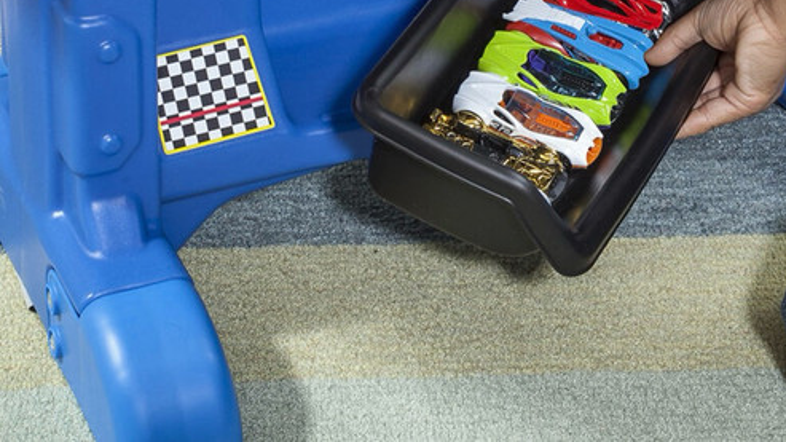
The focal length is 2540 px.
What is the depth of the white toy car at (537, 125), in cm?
119.3
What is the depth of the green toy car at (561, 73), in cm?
122.1
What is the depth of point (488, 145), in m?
1.18
